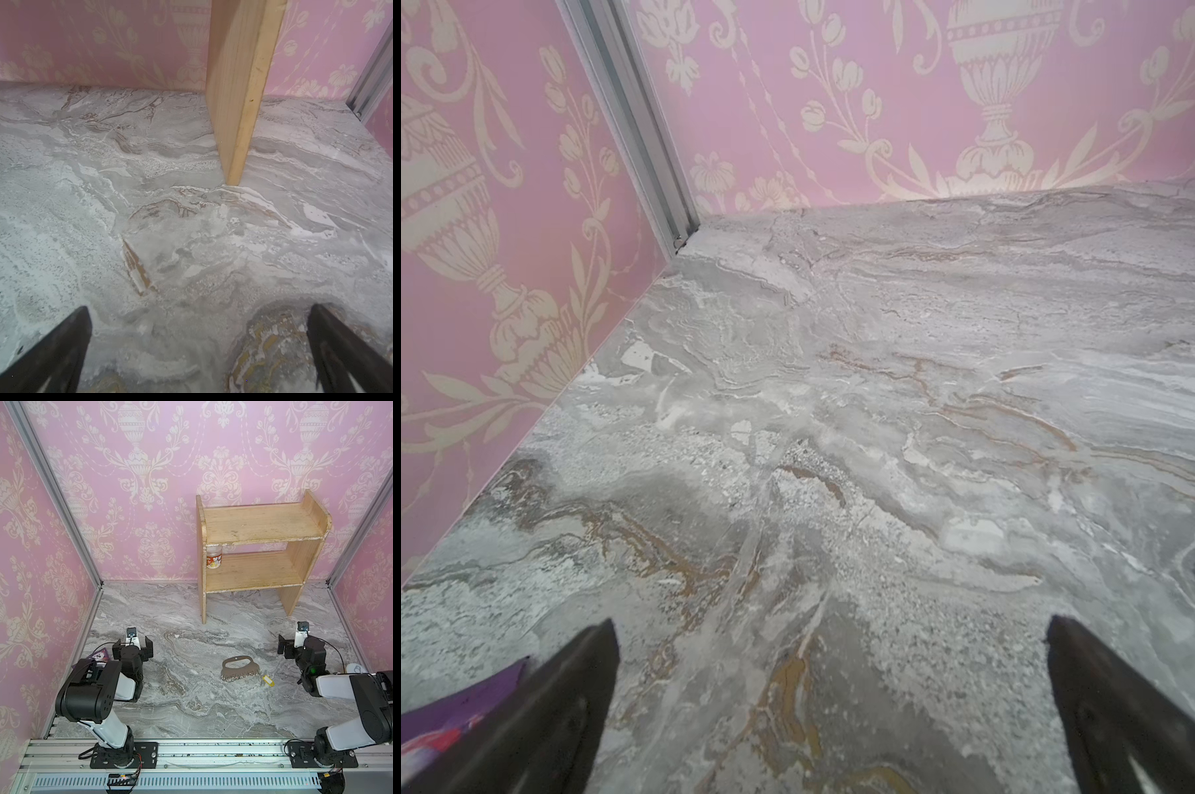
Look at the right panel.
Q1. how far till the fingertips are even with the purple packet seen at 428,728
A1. about 2.5 centimeters

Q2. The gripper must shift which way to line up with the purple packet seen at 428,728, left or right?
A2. left

